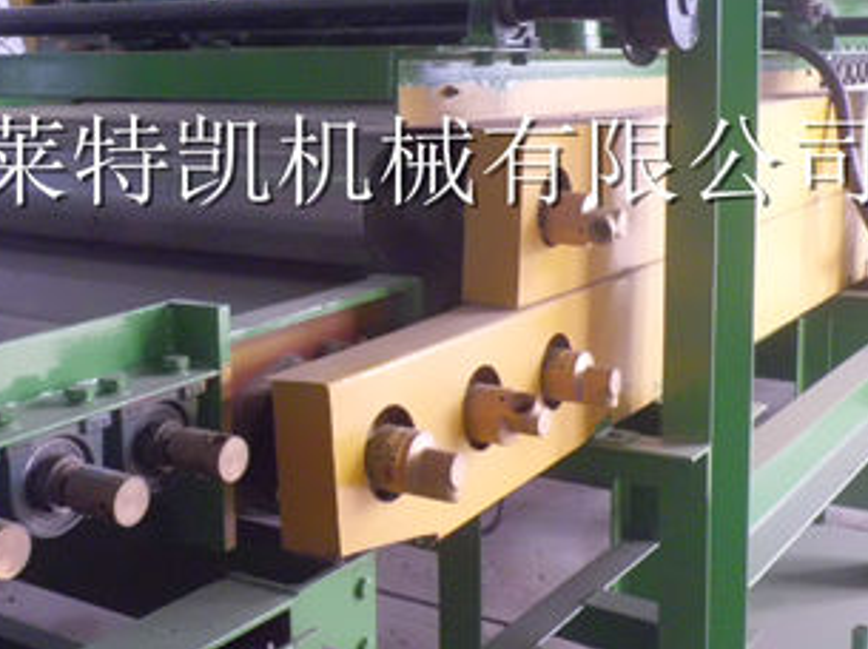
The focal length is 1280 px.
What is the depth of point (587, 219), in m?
1.829
